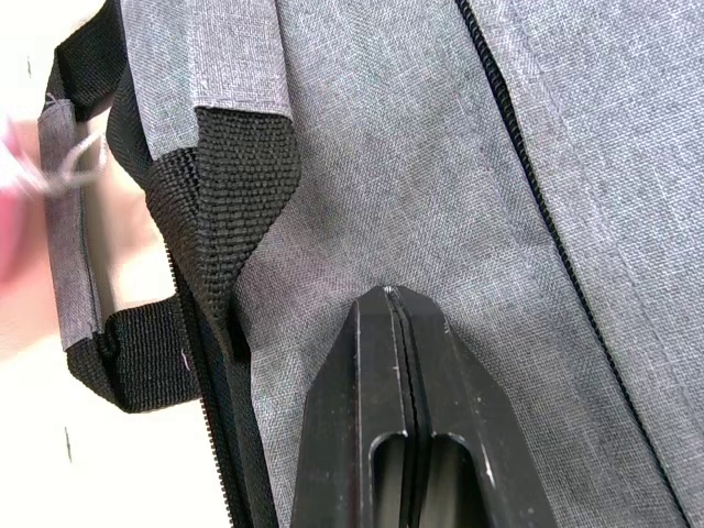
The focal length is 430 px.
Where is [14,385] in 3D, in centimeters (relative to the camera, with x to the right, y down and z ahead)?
(-10.4, 3.8, 13.1)

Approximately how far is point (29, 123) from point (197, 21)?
3.95 inches

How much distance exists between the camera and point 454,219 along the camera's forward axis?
9.6 centimetres

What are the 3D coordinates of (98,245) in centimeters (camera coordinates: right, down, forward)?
(-8.1, -0.5, 13.5)

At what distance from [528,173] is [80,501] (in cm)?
14.3

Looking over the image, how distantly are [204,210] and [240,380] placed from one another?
44mm

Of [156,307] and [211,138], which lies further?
[156,307]

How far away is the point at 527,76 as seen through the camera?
8.7 centimetres

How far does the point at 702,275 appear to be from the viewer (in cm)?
7.5

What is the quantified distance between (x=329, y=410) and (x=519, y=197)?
59mm

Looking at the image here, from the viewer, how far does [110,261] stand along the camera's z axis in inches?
5.25

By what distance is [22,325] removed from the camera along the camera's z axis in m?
0.135

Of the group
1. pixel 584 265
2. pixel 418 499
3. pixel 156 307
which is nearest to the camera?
pixel 418 499

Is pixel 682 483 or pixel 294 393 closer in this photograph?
pixel 682 483

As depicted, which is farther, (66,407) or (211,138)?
(66,407)

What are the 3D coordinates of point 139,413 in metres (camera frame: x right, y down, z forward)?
(-0.059, 0.042, 0.118)

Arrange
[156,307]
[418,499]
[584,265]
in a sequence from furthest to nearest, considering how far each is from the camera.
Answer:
[156,307] > [584,265] > [418,499]

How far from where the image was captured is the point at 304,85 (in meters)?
0.105

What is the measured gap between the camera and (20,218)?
140mm

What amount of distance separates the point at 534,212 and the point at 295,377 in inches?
2.47

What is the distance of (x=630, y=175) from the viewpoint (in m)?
0.082

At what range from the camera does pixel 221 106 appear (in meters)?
0.087

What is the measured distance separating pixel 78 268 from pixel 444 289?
0.111m
